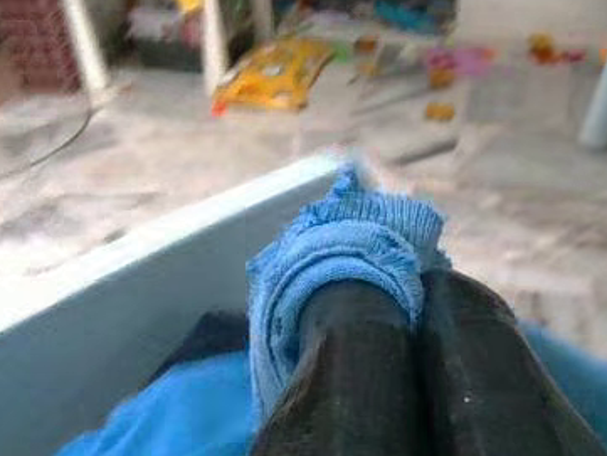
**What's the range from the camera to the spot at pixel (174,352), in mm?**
387

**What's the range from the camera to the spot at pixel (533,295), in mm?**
1169

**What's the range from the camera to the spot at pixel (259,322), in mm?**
96

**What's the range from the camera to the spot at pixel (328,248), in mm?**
94

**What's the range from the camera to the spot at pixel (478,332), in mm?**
72

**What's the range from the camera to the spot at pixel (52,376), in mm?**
354

